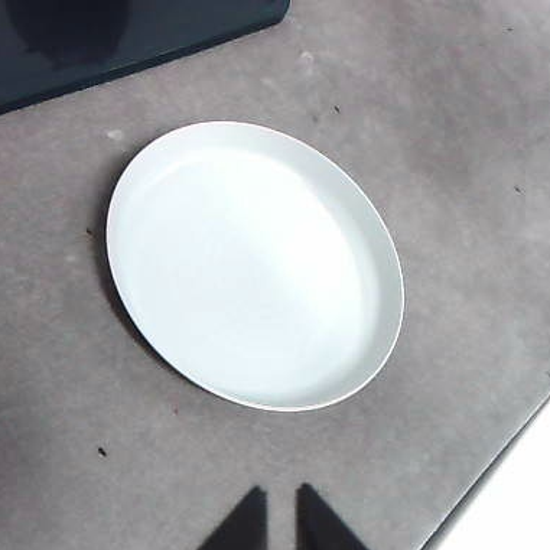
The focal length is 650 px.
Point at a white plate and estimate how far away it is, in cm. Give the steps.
Position in the image: (253, 264)
Opposite edges: (128, 164), (381, 367)
Size in the image = sqrt((381 - 128)^2 + (367 - 164)^2) = 324 px
Actual size ≈ 18.8 cm
Depth = focal length * actual size / size in the image = 650 * 18.8 / 324 = 37.7 cm
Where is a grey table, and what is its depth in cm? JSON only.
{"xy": [501, 189], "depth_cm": 52.8}
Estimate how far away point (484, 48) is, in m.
0.589
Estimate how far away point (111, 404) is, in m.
0.333
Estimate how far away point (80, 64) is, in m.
0.392
